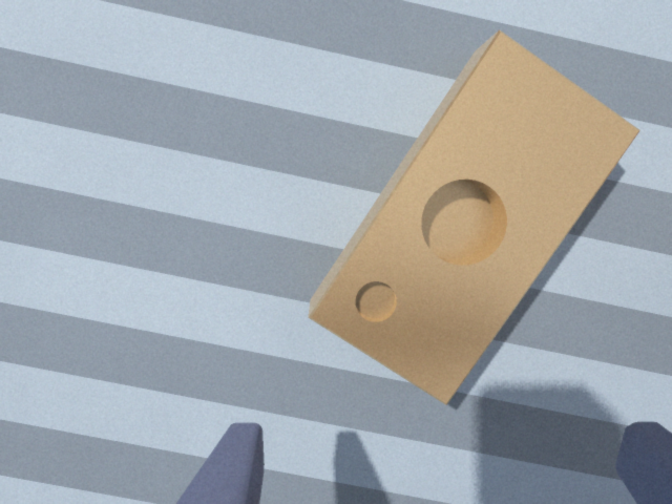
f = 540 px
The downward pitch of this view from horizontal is 83 degrees.
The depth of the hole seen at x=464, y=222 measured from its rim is 0.4 inches.
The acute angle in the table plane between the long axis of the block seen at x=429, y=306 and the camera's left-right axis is 57 degrees.
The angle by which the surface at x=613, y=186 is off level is 0 degrees.
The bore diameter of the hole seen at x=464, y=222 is 0.8 inches.
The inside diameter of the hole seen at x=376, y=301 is 0.4 inches.
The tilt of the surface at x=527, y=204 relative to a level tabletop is 0 degrees.
